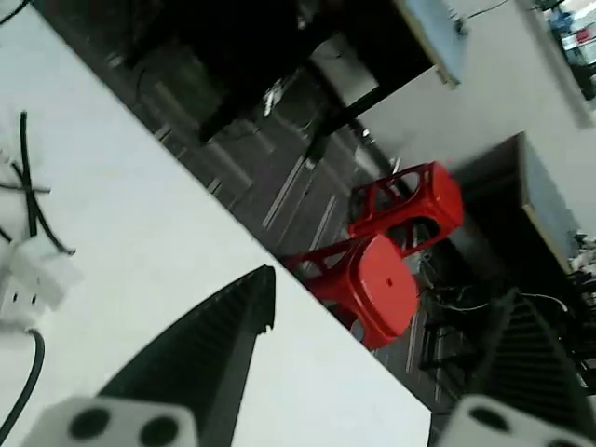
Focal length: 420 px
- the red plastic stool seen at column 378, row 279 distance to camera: 51.5 inches
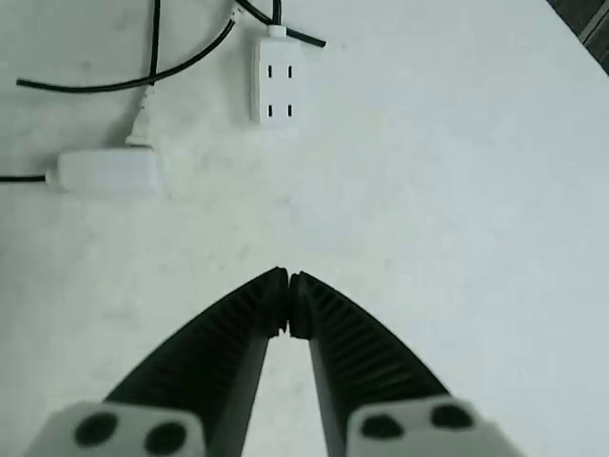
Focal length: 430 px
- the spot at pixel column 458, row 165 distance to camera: 12.6 inches
